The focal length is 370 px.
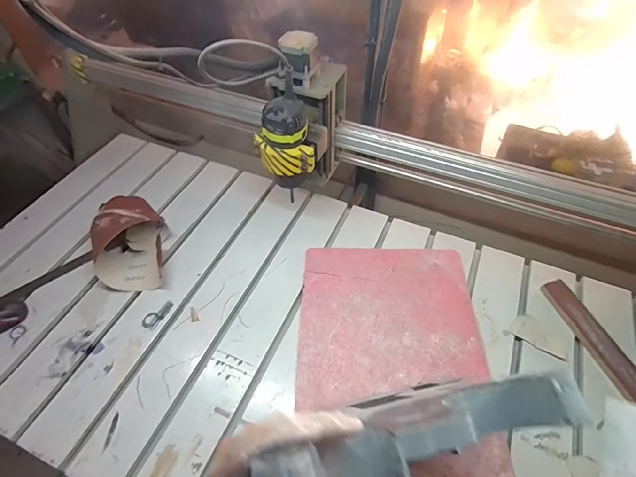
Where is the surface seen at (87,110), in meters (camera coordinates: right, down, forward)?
(-0.590, -0.329, 0.969)

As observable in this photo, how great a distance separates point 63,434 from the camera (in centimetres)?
61.9

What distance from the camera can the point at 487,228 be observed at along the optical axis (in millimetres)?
1032

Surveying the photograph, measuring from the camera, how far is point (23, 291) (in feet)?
2.58

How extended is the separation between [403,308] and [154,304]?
0.49 metres

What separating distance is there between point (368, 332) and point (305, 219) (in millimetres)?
315

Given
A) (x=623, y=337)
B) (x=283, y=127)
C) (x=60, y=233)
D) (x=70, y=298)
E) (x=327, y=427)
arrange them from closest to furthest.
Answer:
1. (x=327, y=427)
2. (x=283, y=127)
3. (x=623, y=337)
4. (x=70, y=298)
5. (x=60, y=233)

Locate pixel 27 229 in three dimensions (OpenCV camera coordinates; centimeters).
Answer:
(-67.2, -2.1, 88.3)

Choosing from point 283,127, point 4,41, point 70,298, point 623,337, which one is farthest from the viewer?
point 4,41

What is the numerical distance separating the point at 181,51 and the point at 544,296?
82.2 centimetres

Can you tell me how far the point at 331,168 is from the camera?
2.684ft

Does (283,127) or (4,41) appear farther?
(4,41)

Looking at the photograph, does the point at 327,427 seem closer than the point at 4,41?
Yes

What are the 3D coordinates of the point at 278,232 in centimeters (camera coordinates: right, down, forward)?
(-9.0, -1.5, 86.3)

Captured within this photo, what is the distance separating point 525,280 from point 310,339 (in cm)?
46.3

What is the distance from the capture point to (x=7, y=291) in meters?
0.79

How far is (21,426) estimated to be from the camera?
62.5cm

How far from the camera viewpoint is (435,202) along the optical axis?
1.05 meters

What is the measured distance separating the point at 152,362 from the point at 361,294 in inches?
16.08

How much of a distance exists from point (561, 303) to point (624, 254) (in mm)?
297

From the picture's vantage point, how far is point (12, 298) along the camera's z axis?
77.7 cm

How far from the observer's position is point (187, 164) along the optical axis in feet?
3.31

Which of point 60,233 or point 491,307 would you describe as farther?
point 60,233
